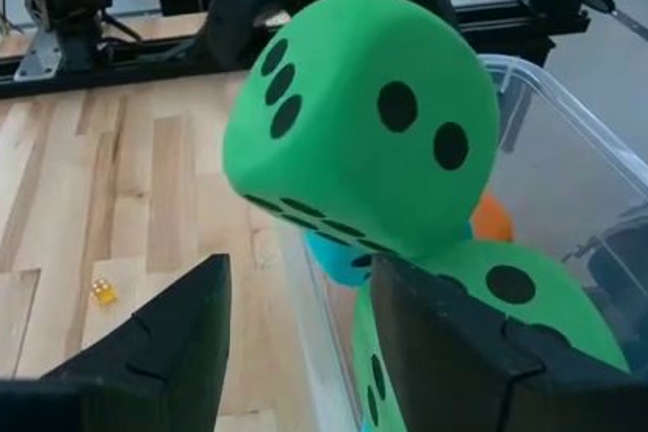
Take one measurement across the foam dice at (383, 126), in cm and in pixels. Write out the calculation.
Physical size ≈ 10.0 cm
Endpoints: (250, 74), (490, 168)
Size in pixels = √((490 - 250)² + (168 - 74)²) = 258 px
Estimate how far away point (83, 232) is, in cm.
44.6
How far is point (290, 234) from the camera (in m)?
0.431
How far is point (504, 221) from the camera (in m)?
0.323
